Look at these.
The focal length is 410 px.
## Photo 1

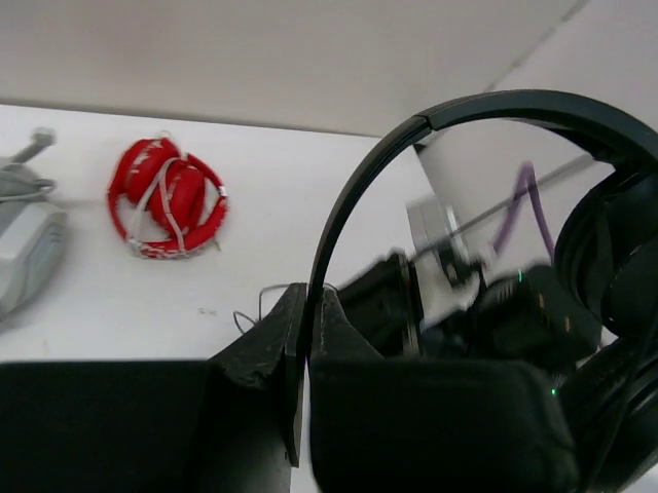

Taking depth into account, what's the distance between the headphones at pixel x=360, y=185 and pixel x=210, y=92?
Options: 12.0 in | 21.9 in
21.9 in

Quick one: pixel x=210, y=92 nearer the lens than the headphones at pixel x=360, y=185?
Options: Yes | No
No

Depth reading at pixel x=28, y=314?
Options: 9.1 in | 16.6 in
16.6 in

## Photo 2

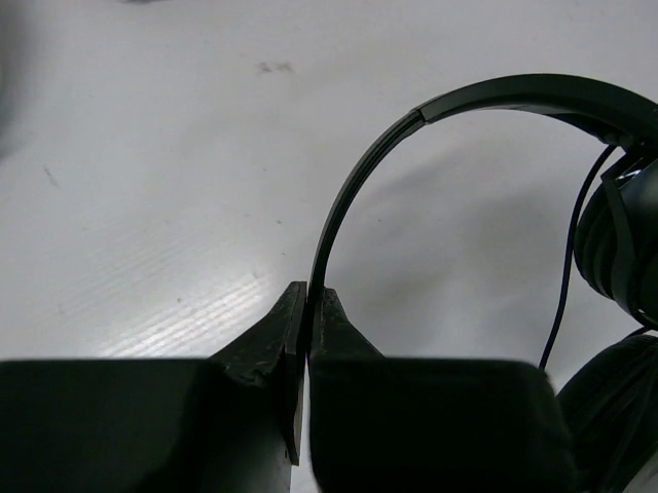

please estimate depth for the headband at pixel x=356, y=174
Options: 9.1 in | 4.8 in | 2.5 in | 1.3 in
4.8 in

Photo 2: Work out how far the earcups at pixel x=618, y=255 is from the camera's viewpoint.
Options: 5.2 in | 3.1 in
5.2 in

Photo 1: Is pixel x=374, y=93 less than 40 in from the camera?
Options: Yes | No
Yes

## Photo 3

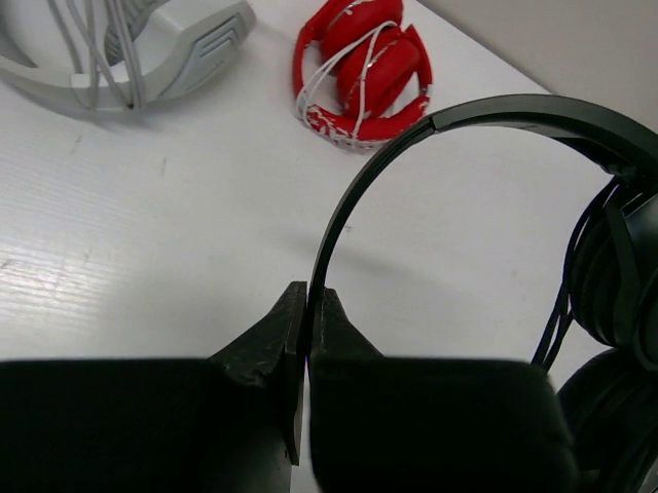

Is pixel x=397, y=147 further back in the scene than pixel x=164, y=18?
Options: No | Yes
No

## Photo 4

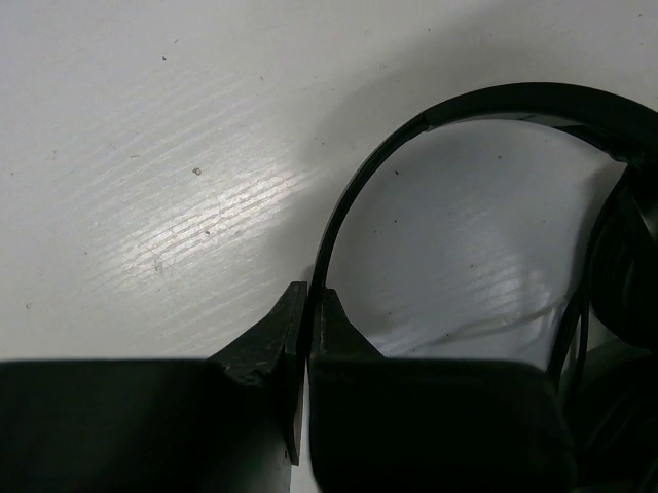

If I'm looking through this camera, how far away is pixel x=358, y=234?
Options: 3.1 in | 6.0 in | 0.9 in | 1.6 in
6.0 in

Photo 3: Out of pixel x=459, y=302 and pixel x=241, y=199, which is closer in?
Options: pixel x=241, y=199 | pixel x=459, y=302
pixel x=241, y=199

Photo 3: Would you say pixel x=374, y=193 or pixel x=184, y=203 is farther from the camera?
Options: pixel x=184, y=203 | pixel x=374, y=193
pixel x=374, y=193

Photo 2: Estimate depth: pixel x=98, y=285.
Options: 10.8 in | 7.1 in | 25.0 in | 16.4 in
10.8 in

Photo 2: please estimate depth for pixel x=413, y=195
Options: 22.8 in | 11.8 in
11.8 in

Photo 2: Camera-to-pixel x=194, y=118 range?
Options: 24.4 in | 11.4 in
11.4 in

